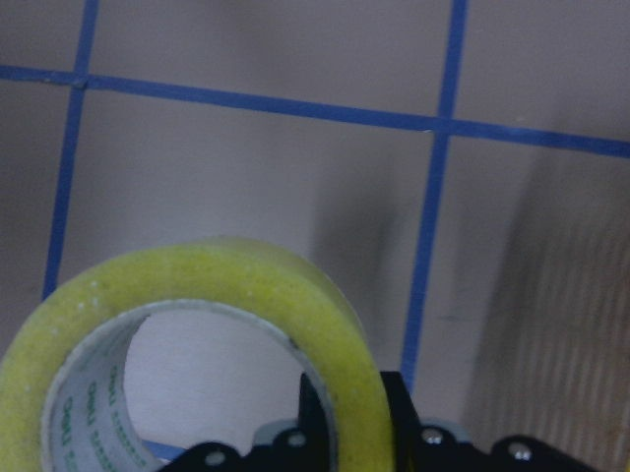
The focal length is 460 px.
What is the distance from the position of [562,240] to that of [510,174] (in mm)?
51

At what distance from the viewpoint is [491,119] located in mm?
280

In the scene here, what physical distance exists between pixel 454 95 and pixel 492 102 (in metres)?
0.023

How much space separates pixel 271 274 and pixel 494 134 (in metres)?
0.210

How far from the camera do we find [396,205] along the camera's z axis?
0.938 ft

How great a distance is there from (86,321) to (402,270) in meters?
0.198

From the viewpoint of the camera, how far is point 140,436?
0.997 ft

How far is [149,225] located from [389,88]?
17.9 centimetres

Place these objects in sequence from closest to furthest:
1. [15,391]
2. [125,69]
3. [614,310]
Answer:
[15,391]
[614,310]
[125,69]

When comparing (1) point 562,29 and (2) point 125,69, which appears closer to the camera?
(1) point 562,29

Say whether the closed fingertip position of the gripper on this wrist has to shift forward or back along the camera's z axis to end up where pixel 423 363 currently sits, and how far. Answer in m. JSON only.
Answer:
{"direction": "forward", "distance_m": 0.125}

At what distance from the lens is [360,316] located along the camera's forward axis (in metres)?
0.288

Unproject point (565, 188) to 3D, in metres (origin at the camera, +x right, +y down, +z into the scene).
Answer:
(0.150, -0.030, 0.276)

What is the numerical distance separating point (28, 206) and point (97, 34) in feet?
0.410

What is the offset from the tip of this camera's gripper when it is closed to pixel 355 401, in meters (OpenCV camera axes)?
(-0.001, -0.012, -0.034)

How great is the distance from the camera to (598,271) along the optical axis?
0.899 ft

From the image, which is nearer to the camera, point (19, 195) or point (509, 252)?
point (509, 252)

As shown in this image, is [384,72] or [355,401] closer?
[355,401]

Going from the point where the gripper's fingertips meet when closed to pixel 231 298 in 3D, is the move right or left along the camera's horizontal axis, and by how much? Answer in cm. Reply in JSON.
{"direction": "left", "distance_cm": 3.5}

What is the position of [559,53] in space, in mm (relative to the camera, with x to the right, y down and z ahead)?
(147, -111, 275)

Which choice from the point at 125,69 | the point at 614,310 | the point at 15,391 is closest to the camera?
the point at 15,391

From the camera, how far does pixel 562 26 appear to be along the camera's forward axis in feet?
0.900

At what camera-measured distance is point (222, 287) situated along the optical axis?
0.407 feet

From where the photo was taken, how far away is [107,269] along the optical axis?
0.125 m

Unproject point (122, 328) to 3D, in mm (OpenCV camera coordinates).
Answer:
(-60, 28, 142)

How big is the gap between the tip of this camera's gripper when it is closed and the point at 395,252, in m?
0.140

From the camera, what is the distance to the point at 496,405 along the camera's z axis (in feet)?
0.921
